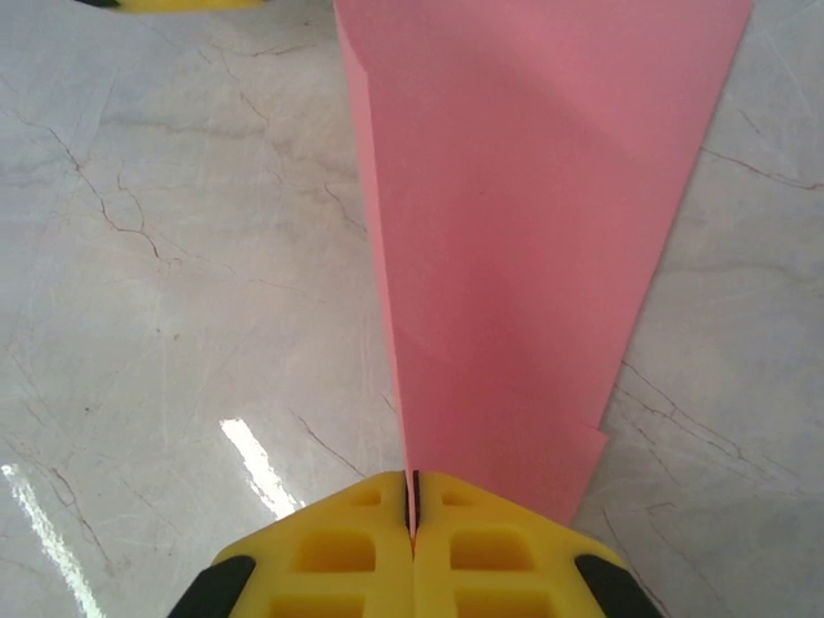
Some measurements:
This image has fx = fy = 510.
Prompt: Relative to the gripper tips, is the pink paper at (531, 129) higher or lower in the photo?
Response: higher

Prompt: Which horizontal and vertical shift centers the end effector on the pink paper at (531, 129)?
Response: 2.7 cm to the right, then 5.9 cm up

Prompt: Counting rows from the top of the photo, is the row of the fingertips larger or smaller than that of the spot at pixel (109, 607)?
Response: smaller

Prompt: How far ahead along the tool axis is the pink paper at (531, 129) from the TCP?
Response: 5.6 cm

